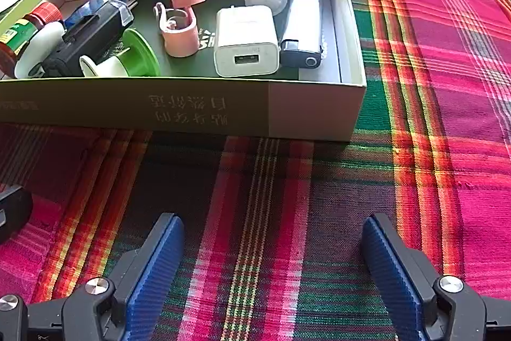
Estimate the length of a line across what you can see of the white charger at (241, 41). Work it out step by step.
Physical size ≈ 3.1 cm
Opposite edges: (215, 43), (277, 39)
Size in the image = √((277 - 215)² + (43 - 39)²) = 62 px
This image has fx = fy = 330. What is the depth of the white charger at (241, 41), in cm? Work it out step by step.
Depth = focal length × physical size / size in the image = 330 × 3.1 / 62 = 16.5 cm
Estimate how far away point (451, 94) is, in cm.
16.7
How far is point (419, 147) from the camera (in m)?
0.145
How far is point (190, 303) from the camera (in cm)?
10.6
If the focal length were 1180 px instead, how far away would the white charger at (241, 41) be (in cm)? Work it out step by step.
Depth = focal length × physical size / size in the image = 1180 × 3.1 / 62 = 59.0 cm
